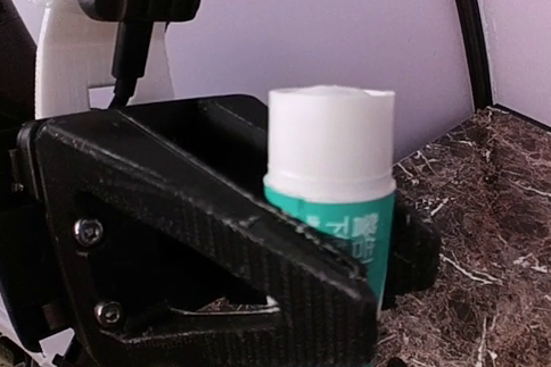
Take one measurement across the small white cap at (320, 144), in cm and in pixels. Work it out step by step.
True size: about 2.1 cm
Endpoints: (269, 144), (393, 144)
Size in the image = 393 - 269 = 124 px
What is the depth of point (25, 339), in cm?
8.8
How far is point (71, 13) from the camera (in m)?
0.097
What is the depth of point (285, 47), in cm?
53.1
